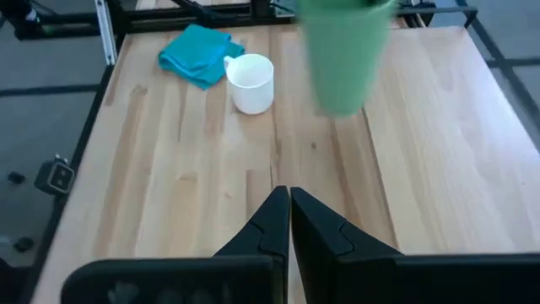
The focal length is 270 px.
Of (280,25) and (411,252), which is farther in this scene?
(280,25)

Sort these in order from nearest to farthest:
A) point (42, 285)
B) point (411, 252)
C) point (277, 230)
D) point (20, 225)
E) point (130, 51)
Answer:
point (277, 230) → point (411, 252) → point (42, 285) → point (130, 51) → point (20, 225)

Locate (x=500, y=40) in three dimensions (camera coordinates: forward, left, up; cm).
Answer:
(188.7, -162.1, 76.5)

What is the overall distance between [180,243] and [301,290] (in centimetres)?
20.2

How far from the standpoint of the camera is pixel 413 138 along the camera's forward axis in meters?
0.35

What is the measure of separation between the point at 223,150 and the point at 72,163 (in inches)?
11.48

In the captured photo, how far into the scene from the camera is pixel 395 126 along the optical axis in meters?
0.36

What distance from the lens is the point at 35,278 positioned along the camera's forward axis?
0.42 metres

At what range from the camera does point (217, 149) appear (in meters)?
0.53

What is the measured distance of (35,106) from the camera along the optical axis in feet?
5.57

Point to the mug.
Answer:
(251, 82)

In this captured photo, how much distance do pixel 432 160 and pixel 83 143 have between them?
609 millimetres

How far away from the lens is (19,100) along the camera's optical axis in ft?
5.68

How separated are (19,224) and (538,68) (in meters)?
3.09

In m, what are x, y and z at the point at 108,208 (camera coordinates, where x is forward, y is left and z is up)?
(0.476, 0.279, -0.100)

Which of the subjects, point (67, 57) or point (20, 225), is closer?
point (20, 225)

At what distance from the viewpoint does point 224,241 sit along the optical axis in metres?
0.44

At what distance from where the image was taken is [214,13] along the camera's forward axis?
69.5 cm
